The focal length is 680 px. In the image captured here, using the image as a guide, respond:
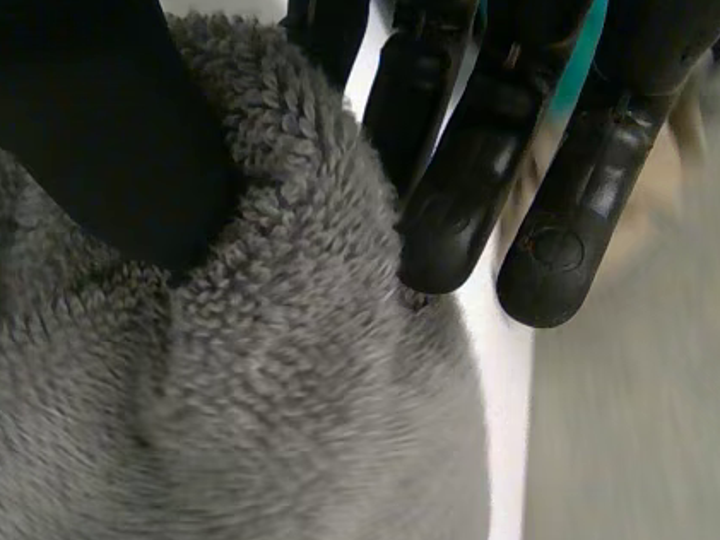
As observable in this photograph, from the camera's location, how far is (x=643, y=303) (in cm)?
75.0

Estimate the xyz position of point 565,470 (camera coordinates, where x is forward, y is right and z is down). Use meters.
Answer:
(0.679, 0.208, 0.204)

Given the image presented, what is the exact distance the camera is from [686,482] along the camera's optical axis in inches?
24.56

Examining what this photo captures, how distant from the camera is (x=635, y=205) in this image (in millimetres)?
665

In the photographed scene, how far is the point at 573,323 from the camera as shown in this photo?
77.3 centimetres

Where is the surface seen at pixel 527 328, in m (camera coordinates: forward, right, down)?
(0.765, 0.189, 0.067)

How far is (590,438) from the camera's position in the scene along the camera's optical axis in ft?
2.25

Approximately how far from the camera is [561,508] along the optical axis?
25.93 inches

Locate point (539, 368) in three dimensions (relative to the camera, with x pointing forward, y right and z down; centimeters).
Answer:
(75.8, 20.1, 11.1)

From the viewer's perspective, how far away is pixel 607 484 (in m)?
0.65

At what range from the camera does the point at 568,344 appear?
762 millimetres

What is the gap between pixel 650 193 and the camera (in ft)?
2.15
